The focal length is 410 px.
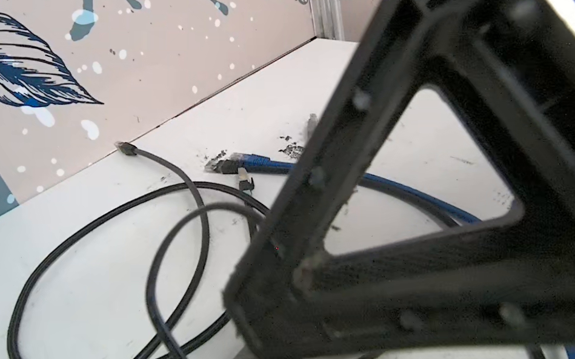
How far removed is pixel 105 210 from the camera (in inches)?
16.43

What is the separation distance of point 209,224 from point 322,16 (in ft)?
1.760

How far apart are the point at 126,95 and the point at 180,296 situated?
0.349 metres

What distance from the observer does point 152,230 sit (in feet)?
1.232

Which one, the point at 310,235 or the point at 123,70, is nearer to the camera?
the point at 310,235

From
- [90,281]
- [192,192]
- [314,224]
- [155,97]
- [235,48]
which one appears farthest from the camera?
[235,48]

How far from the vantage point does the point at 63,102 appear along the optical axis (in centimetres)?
50.9

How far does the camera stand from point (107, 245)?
371mm

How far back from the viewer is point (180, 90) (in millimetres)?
615

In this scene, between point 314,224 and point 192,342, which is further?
point 192,342

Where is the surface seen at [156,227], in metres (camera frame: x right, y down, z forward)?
(-0.121, 0.041, 0.379)

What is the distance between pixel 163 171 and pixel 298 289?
1.336ft

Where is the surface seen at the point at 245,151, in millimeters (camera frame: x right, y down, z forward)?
(-47, -31, 457)

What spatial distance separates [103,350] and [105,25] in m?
0.395

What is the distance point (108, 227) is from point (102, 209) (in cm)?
3.6

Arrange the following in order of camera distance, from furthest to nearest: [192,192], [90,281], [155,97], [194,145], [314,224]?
[155,97]
[194,145]
[192,192]
[90,281]
[314,224]

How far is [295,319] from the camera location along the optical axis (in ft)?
0.257

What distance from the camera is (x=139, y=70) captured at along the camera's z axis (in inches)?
22.24

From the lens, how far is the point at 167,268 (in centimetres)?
33.4

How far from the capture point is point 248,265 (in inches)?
3.16

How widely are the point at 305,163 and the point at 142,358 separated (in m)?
0.234

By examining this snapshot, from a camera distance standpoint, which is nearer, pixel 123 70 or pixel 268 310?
pixel 268 310

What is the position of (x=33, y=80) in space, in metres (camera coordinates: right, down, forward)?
(-0.307, -0.113, 0.480)
